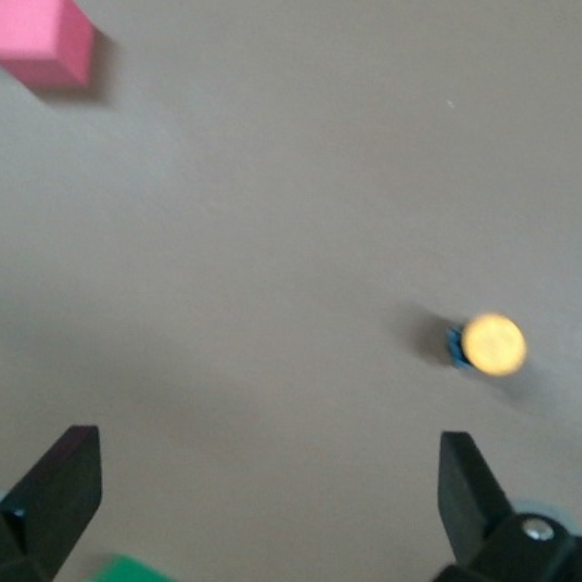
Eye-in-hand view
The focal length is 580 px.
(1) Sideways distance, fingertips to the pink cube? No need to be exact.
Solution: 20 cm left.
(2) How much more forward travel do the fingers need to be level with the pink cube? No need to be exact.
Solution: 31 cm.
